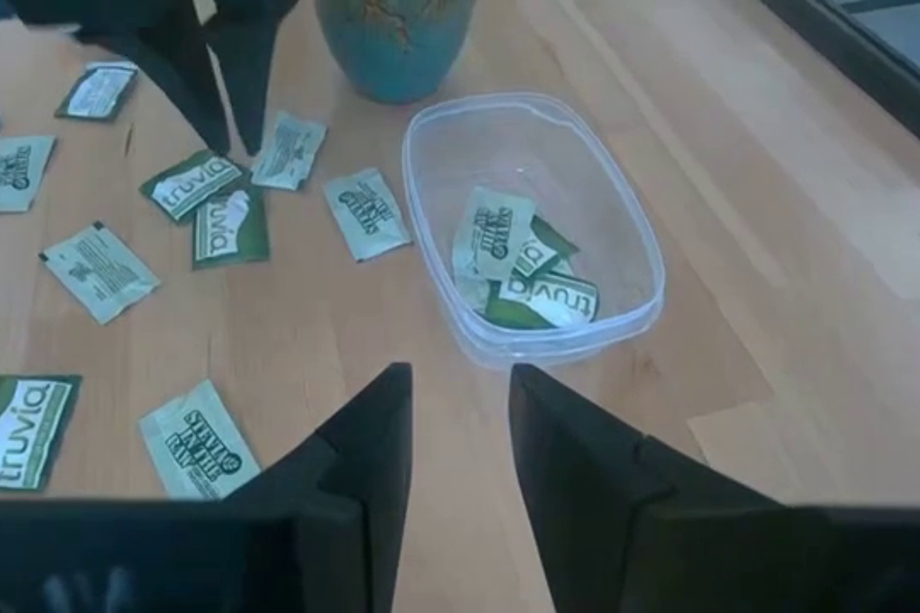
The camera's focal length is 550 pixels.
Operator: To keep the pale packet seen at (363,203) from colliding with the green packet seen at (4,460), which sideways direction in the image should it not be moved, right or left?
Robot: Left.
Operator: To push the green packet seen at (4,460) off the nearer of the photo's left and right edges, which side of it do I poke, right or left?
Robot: Right.
